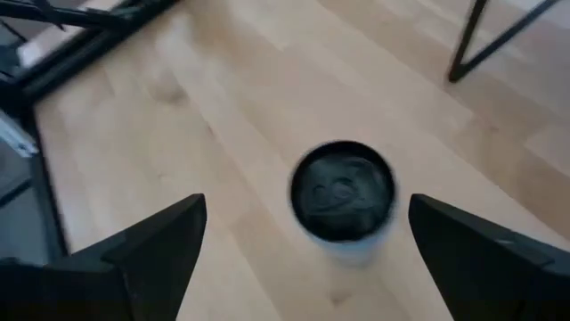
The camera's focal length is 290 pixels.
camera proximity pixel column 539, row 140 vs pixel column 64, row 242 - pixel column 539, row 140
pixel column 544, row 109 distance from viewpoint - 28.7 cm
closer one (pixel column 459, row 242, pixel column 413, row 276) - pixel column 459, row 242
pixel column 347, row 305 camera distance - 26.2 cm
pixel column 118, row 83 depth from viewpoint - 47.4 cm
